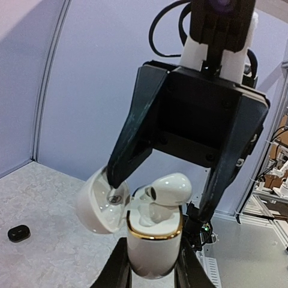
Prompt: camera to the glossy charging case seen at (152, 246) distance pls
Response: 66 mm.

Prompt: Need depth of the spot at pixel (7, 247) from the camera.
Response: 399 mm.

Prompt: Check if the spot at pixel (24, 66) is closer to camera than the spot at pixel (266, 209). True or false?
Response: True.

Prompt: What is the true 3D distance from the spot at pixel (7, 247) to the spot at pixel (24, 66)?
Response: 651 mm.

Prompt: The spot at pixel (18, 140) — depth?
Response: 792 mm.

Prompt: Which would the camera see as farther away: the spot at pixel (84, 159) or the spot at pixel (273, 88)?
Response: The spot at pixel (84, 159).

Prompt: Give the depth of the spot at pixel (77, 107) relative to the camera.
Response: 857 mm.

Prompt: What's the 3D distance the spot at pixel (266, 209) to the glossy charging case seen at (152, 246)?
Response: 1218 mm.

